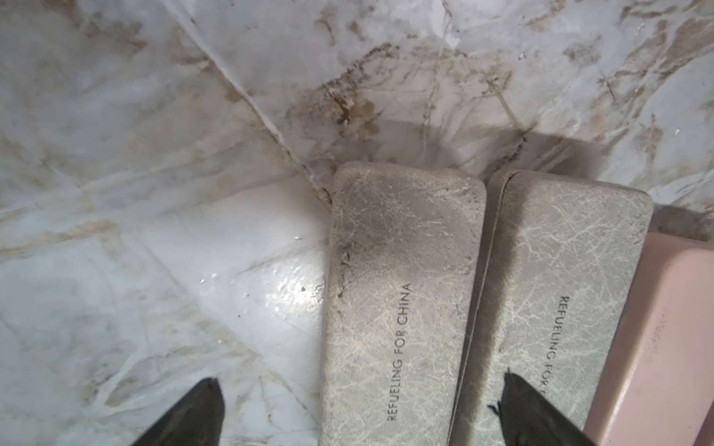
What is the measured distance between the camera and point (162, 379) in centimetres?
16.9

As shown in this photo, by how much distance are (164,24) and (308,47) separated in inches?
2.32

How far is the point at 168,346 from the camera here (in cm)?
16.5

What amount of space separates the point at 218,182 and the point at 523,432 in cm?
14.2

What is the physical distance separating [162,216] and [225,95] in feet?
0.197

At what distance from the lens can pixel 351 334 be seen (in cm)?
13.9

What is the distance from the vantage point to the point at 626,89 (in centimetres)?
16.2

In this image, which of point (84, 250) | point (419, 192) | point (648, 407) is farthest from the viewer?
point (648, 407)

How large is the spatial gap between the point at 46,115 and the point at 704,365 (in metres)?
0.343

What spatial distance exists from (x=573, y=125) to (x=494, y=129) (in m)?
0.044

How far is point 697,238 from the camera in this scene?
191mm

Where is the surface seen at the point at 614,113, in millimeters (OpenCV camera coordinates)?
(136, -54, 164)

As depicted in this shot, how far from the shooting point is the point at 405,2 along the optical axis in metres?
0.139

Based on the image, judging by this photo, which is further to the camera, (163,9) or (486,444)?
(486,444)

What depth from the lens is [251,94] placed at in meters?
0.141

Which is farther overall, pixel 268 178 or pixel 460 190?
pixel 268 178

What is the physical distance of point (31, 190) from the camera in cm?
14.0

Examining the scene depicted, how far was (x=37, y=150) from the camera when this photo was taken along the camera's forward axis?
0.446ft

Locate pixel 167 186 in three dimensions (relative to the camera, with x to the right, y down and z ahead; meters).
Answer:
(-0.086, -0.016, 0.146)

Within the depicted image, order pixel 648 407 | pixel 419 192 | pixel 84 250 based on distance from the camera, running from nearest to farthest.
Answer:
1. pixel 419 192
2. pixel 84 250
3. pixel 648 407

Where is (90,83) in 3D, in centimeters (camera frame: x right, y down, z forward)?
(-11.1, -5.5, 13.2)

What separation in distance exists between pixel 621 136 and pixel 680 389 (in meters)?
0.134

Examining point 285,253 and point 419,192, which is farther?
point 285,253
